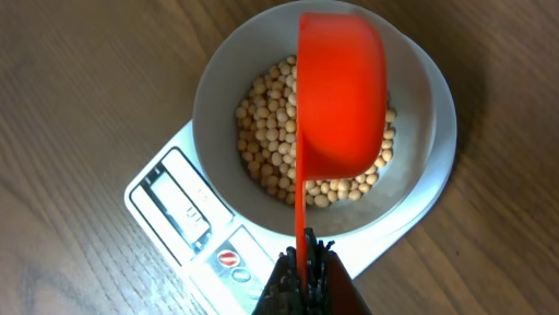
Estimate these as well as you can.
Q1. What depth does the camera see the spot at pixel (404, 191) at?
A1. 16.3 cm

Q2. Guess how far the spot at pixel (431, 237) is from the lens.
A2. 23.3 cm

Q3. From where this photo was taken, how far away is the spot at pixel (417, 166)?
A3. 16.4 cm

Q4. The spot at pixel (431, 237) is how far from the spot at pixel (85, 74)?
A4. 29.6 cm

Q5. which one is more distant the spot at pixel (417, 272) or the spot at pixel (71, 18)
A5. the spot at pixel (71, 18)

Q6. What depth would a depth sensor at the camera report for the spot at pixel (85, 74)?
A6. 29.8 cm

